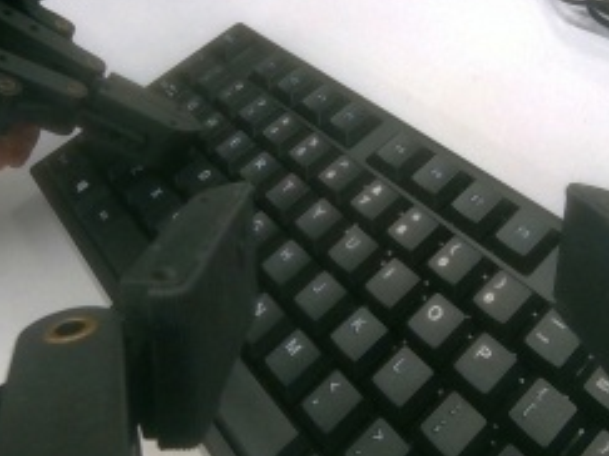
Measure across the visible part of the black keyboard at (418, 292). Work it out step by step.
Physical span ≈ 12.8 cm
Edges: (211, 453), (534, 203)
Span in the image = √((534 − 211)² + (453 − 203)²) = 408 px
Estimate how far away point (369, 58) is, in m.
0.28
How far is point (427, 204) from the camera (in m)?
0.20
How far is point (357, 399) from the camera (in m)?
0.15
